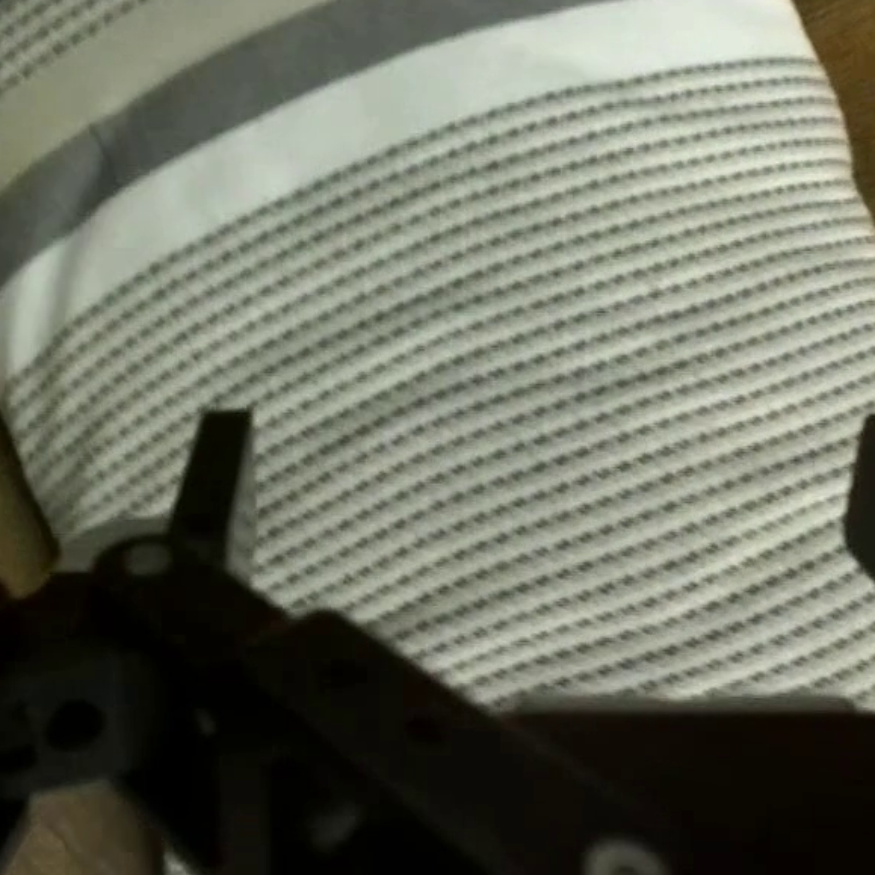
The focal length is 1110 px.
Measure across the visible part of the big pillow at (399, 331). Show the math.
True span ≈ 28.2 cm
Edge pixels: (26, 471), (850, 164)
Span in pixels = √((850 − 26)² + (471 − 164)²) = 879 px
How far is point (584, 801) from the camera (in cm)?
7.4
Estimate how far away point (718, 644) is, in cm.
29.1
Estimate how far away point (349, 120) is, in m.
0.318
